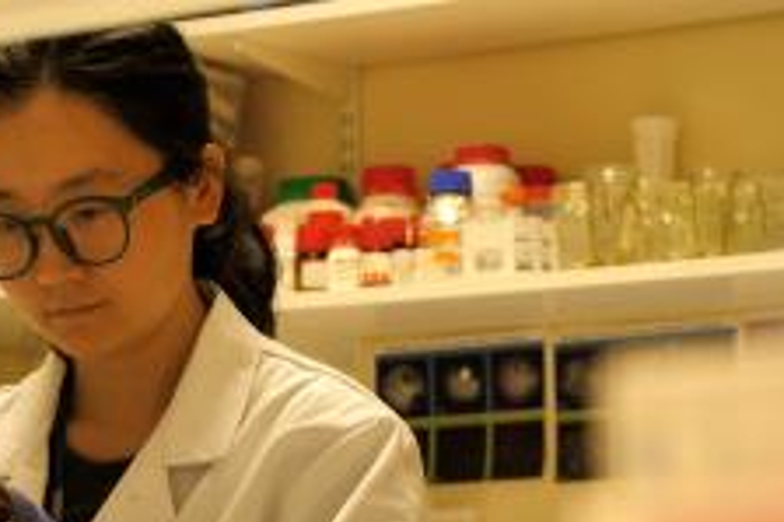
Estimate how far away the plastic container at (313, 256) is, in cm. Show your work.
Opposite edges: (319, 212), (307, 291)
Actual span ~ 12.0 cm
Span in pixels = sqrt((319 - 307)**2 + (291 - 212)**2) = 80 px
Focal length ~ 2470 px
Distance from the camera = focal length * actual span / span in pixels = 2470 * 12.0 / 80 = 370.5 cm
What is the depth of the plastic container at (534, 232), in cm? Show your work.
Opposite edges: (535, 183), (534, 271)
Actual span ~ 12.7 cm
Span in pixels = sqrt((535 - 534)**2 + (271 - 183)**2) = 88 px
Distance from the camera = focal length * actual span / span in pixels = 2470 * 12.7 / 88 = 356.5 cm
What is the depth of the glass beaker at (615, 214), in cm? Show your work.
Opposite edges: (612, 164), (613, 264)
Actual span ~ 14.3 cm
Span in pixels = sqrt((613 - 612)**2 + (264 - 164)**2) = 100 px
Distance from the camera = focal length * actual span / span in pixels = 2470 * 14.3 / 100 = 353.2 cm
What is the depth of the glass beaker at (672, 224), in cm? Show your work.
Opposite edges: (667, 179), (670, 260)
Actual span ~ 11.4 cm
Span in pixels = sqrt((670 - 667)**2 + (260 - 179)**2) = 81 px
Distance from the camera = focal length * actual span / span in pixels = 2470 * 11.4 / 81 = 347.6 cm
